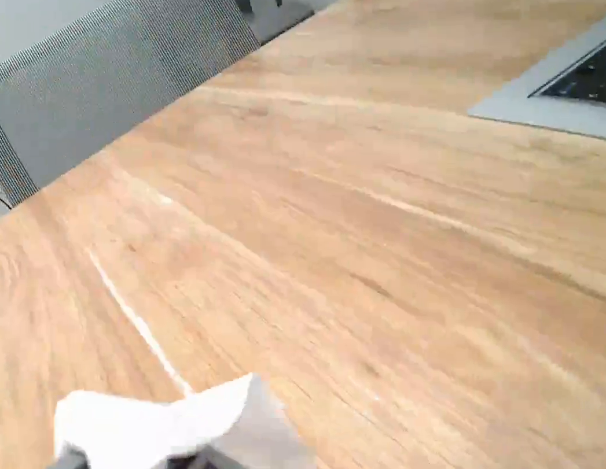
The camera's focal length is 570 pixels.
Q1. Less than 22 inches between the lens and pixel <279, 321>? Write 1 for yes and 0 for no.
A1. 1

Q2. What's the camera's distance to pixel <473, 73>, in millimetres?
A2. Estimated at 482 millimetres.

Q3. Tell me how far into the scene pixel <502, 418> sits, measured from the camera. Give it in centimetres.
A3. About 21.3 centimetres.

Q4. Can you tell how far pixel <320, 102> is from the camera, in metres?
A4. Approximately 0.557 metres.

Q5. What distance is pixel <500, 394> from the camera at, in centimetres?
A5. Pixel <500, 394> sits about 22.2 centimetres away.

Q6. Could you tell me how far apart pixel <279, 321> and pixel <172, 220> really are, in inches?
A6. Close to 7.6 inches.

